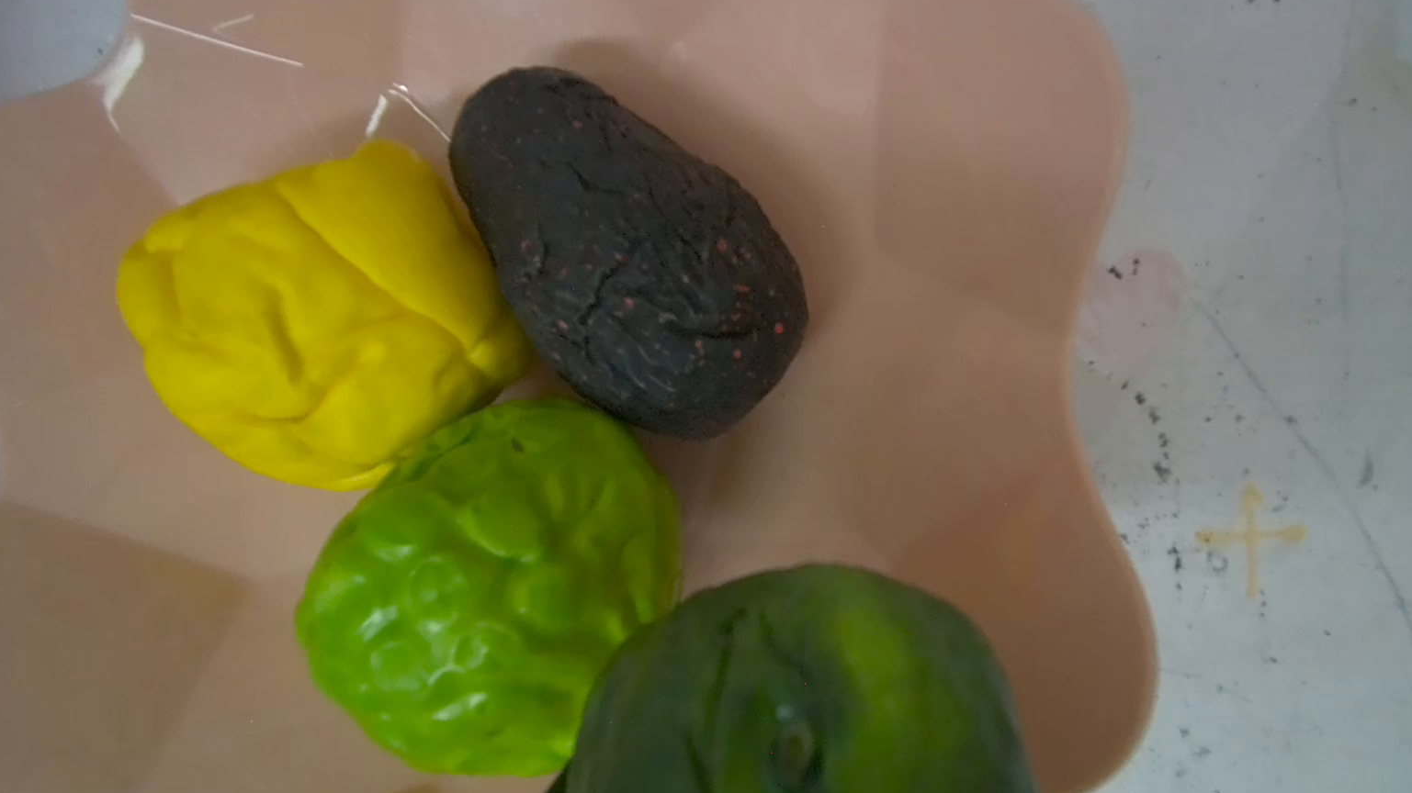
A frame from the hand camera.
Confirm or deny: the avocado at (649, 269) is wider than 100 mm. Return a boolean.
false

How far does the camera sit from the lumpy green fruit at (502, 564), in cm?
10.8

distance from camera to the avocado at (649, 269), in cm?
11.8

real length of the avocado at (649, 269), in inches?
3.3

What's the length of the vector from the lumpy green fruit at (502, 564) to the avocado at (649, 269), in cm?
5.6

